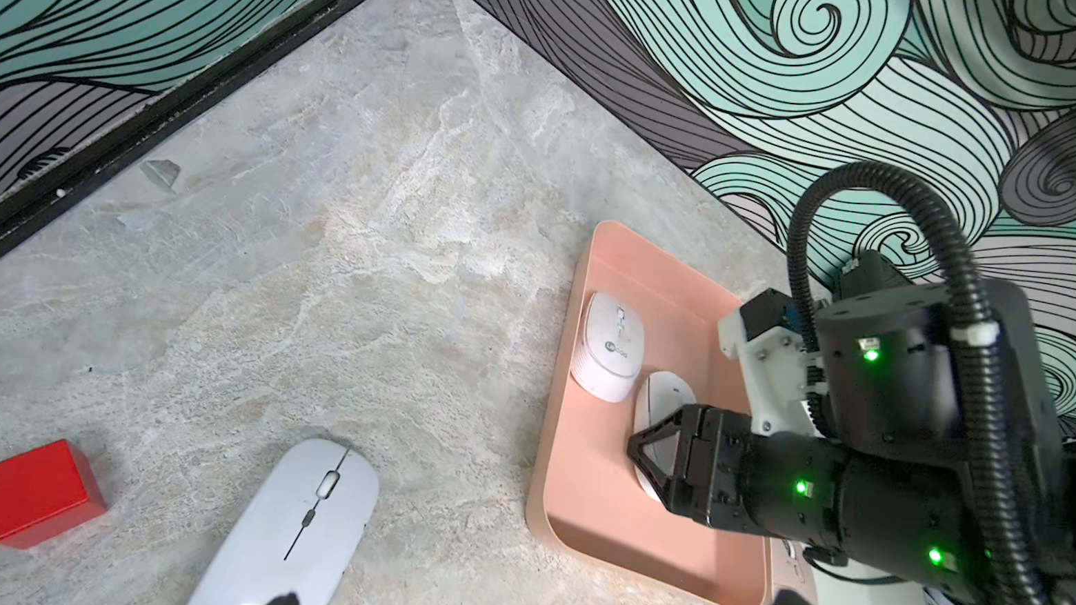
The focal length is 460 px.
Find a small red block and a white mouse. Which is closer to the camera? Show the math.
Small red block: pixel (39, 495), depth ~ 19.2 cm
White mouse: pixel (287, 550), depth ~ 22.6 cm
Depths: 19.2 < 22.6
Closer: small red block
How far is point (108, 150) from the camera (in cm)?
32.9
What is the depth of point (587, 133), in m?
0.517
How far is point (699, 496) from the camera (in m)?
0.268
